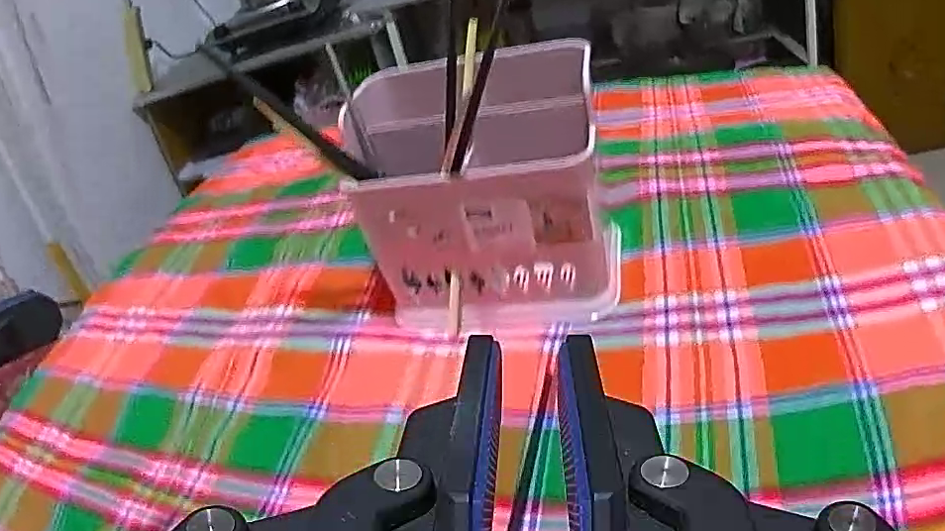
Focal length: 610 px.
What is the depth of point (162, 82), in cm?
143.8
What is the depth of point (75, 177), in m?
1.197
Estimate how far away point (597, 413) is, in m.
0.093
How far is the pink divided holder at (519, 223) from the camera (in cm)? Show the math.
Physical span ≈ 14.1 cm
Edge pixels: (355, 215), (597, 176)
Span in the image = √((597 − 355)² + (215 − 176)²) = 245 px
Distance from the camera = focal length × physical span ÷ span in the image = 610 × 14.1 ÷ 245 = 35.1 cm
